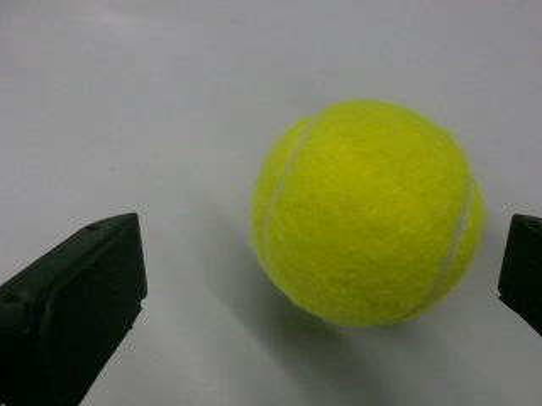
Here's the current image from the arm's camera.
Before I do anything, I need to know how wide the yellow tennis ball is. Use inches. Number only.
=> 2.4
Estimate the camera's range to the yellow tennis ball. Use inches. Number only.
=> 3.3
